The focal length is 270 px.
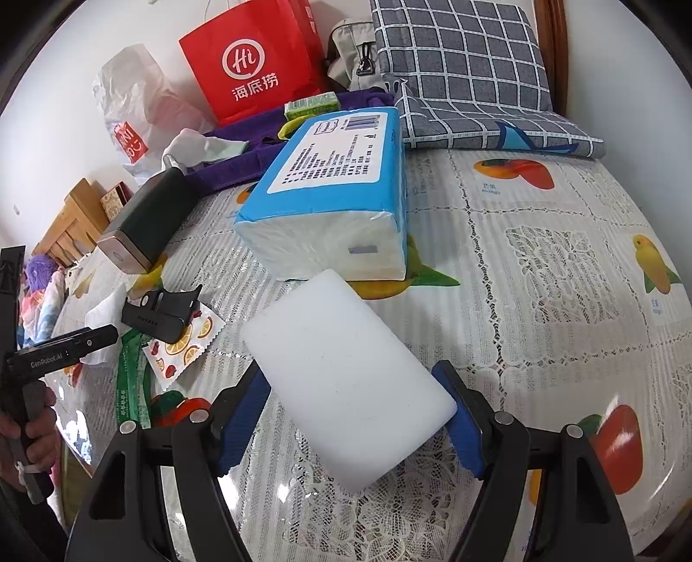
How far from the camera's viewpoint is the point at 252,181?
28.1cm

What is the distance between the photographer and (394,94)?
0.935 feet

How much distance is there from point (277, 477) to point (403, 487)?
2.42 inches

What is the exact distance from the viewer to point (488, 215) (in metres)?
0.172

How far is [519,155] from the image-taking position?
0.214m

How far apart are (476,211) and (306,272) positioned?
0.433 ft

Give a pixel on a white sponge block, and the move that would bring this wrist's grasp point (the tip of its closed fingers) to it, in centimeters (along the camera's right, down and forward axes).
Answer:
(346,381), offset (-0.3, -0.7, -4.1)

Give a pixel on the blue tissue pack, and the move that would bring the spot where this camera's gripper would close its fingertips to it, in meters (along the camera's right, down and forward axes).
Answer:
(333, 194), offset (-0.010, -0.085, -0.005)

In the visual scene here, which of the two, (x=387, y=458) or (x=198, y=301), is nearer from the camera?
(x=387, y=458)

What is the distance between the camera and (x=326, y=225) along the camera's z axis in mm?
126

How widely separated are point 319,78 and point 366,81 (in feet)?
0.299

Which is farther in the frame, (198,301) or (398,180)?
(198,301)

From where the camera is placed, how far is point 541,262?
141 millimetres

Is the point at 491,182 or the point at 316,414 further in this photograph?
the point at 491,182

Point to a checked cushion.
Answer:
(467,73)

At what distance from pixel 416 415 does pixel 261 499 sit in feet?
0.314

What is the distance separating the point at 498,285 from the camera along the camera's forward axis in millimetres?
140

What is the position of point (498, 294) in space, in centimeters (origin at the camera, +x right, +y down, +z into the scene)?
(8.4, 0.0, 13.7)

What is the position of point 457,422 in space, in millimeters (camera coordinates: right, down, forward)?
(36, 43, 78)

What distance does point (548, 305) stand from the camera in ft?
0.407
